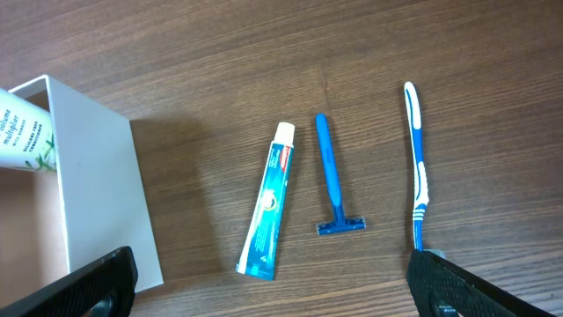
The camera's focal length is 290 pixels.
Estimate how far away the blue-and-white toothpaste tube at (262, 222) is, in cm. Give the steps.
True size ≈ 13.7 cm
Opposite edges: (254, 275), (277, 127)
Size in pixels = √((277 - 254)² + (275 - 127)²) = 150 px
Depth = focal length × true size / size in pixels = 290 × 13.7 / 150 = 26.5 cm
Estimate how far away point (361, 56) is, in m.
0.297
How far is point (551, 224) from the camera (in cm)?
23.2
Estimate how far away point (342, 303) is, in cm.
24.5
